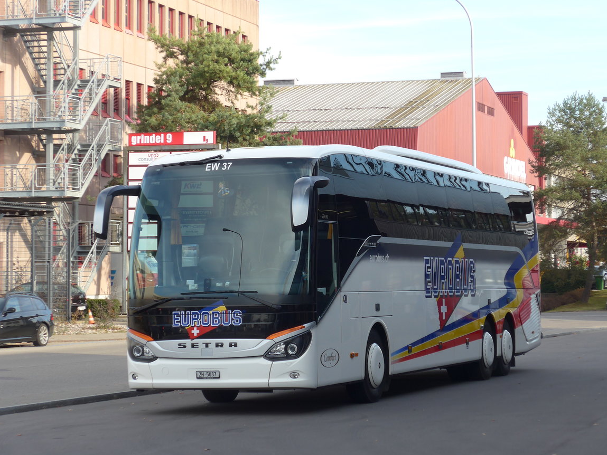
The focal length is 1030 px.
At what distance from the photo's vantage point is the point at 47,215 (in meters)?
38.9

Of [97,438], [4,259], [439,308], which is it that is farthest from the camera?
[4,259]

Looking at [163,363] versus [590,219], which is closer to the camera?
[163,363]

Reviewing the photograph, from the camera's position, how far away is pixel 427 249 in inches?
622

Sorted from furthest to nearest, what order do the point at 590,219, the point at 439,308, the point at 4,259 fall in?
the point at 590,219, the point at 4,259, the point at 439,308

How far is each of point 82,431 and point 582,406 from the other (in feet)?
20.5

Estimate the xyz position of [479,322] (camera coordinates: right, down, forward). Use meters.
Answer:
(3.07, 1.65, 17.90)

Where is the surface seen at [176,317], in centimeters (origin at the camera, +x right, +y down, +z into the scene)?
(-151, 107, 1223)

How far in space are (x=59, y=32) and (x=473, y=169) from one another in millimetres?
29431

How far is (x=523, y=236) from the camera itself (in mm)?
20481

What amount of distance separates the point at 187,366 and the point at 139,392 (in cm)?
360

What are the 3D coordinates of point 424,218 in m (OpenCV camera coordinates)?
(1.85, -0.13, 15.77)

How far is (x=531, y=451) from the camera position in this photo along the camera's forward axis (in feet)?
31.1

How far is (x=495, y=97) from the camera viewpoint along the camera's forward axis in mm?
73889

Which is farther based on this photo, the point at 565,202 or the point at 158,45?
the point at 565,202

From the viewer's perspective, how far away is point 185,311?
480 inches

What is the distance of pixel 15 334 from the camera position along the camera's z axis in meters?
26.4

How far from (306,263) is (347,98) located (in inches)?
2350

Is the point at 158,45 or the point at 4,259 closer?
the point at 4,259

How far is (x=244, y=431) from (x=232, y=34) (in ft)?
128

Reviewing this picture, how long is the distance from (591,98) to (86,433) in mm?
57041

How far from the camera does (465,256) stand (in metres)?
17.4

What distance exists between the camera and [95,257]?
44.0 m
